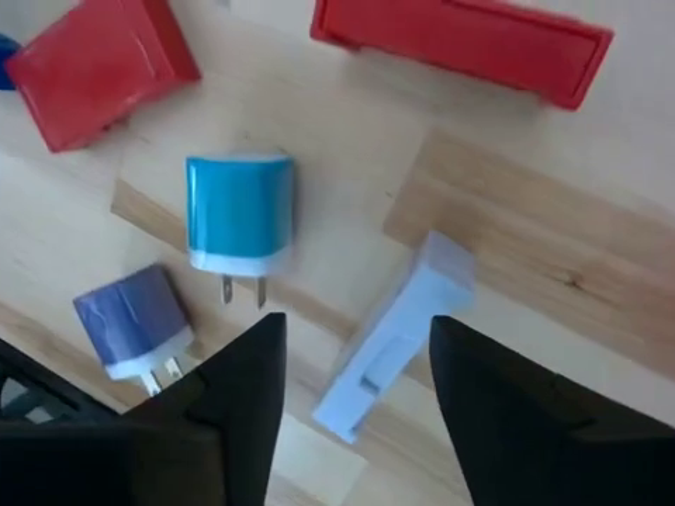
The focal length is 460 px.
Operator: gripper to the white block: go left or go right?
Robot: right
Operator: For the gripper to line up with the white block, what vertical move in the tool frame is needed? Answer in mm. Count up as positive.
Robot: -8
Operator: How far must the jaws travel forward to reach the level of the white block? Answer in mm.
Robot: 11
Operator: need the TCP aimed at the light-blue plug adapter, camera frame up or down?
Robot: up
Operator: State the lateral offset of the light-blue plug adapter with respect to the gripper tips. Answer in mm. Use signs: + is right.
Robot: -34
Operator: how far do the fingers have to go forward to get to the light-blue plug adapter
Answer in mm.
Robot: 33
